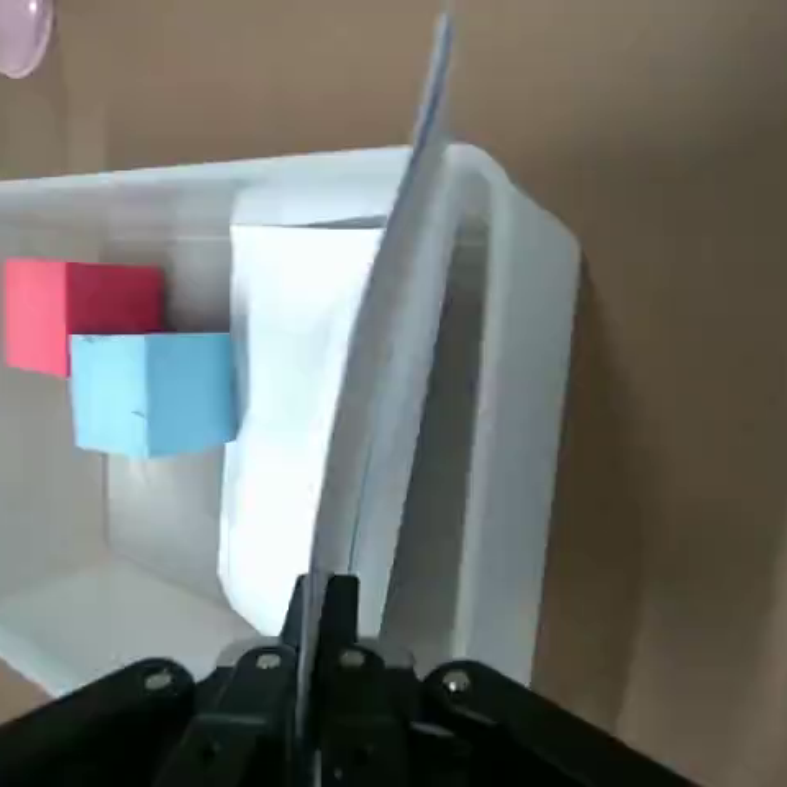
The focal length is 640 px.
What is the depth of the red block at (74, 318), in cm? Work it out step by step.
Real span ≈ 8.5 cm
Edge pixels: (7, 318), (164, 318)
Span in pixels = 164 - 7 = 157 px
Depth = focal length * real span / span in pixels = 640 * 8.5 / 157 = 34.6 cm
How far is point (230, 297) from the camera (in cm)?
34.5
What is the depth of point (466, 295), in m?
0.268
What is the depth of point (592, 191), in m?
0.236
